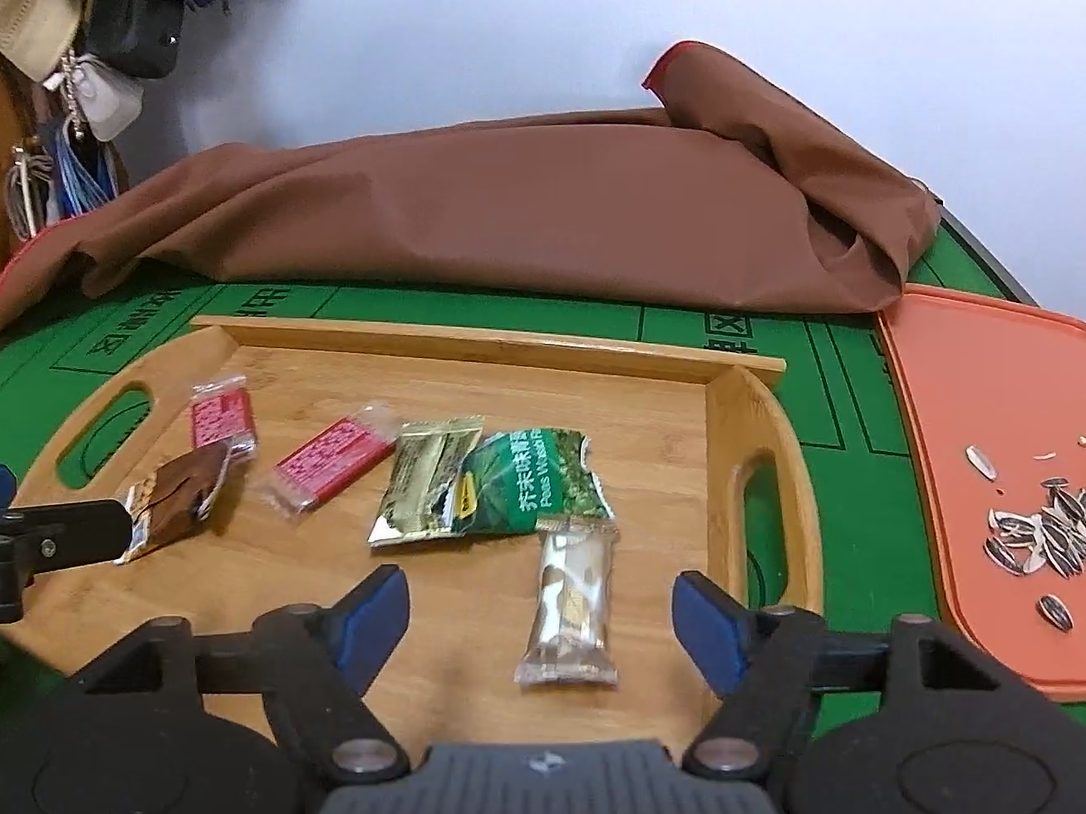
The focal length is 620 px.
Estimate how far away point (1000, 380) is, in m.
0.346
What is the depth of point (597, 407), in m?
0.320
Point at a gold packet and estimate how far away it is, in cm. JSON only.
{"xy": [415, 512], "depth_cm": 25.0}
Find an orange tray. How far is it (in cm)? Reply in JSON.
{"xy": [1010, 380], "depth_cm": 34.5}
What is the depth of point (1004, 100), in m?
0.658
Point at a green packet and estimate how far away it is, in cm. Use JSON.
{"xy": [525, 481], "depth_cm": 25.2}
